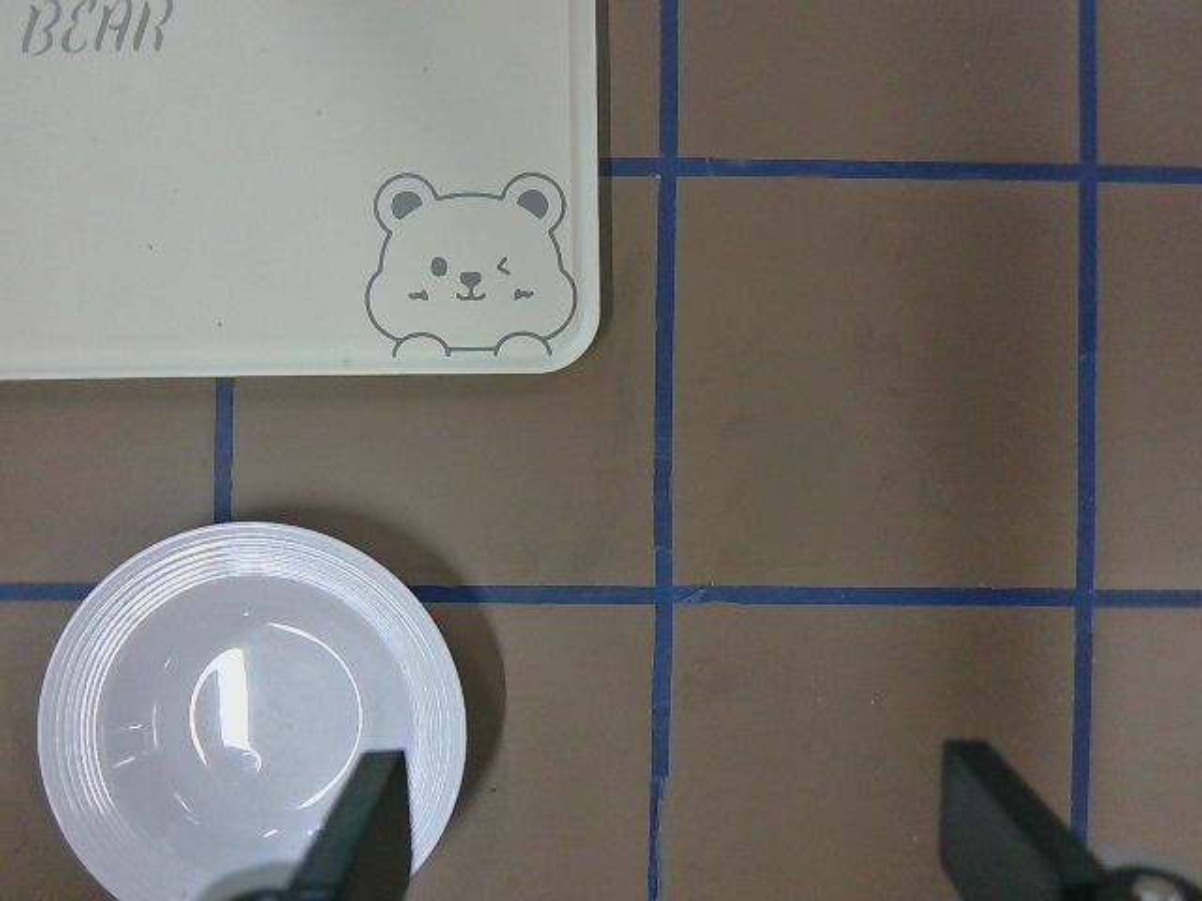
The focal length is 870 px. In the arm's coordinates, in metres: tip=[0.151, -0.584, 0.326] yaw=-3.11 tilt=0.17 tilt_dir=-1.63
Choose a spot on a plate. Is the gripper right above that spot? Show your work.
Plate: at (243, 725)
Where the gripper would land: (620, 586)
Error right in the image ≈ -0.211 m
Error up in the image ≈ -0.071 m
Image right, in the arm's axes = (cos(yaw), sin(yaw)) = (cos(-3.11), sin(-3.11)) = (-1.000, -0.032)
Image up, in the arm's axes = (-sin(yaw), cos(yaw)) = (0.032, -1.000)
Move = error right · image right + error up · image up = -0.211 · (-1.000, -0.032) + (-0.071) · (0.032, -1.000) = (0.209, 0.078) m
New position = tip + move = (0.151, -0.584) + (0.209, 0.078) = (0.360, -0.506) m
Length of the move = √(0.209² + 0.078²) = 0.223 m
Lined up (within 0.02 m)? 0.223 ≥ 0.02, so no
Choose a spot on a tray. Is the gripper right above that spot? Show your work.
Tray: at (280, 186)
Where the gripper would land: (620, 586)
Error right in the image ≈ -0.185 m
Error up in the image ≈ 0.226 m
Image right, in the arm's axes = (cos(yaw), sin(yaw)) = (cos(-3.11), sin(-3.11)) = (-1.000, -0.032)
Image up, in the arm's axes = (-sin(yaw), cos(yaw)) = (0.032, -1.000)
Move = error right · image right + error up · image up = -0.185 · (-1.000, -0.032) + 0.226 · (0.032, -1.000) = (0.192, -0.220) m
New position = tip + move = (0.151, -0.584) + (0.192, -0.220) = (0.343, -0.804) m
Length of the move = √(0.192² + (-0.220)²) = 0.292 m
Lined up (within 0.02 m)? 0.292 ≥ 0.02, so no
